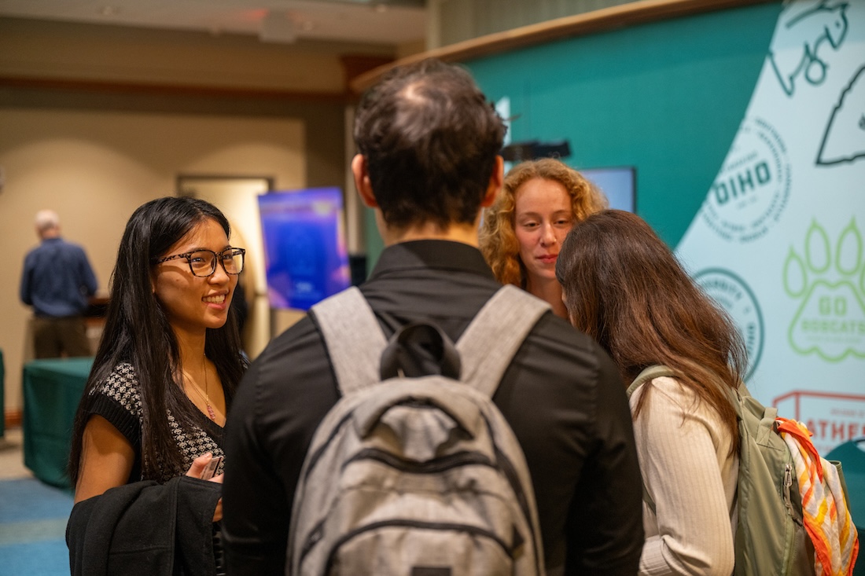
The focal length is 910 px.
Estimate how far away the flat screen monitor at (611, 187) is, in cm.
487.1
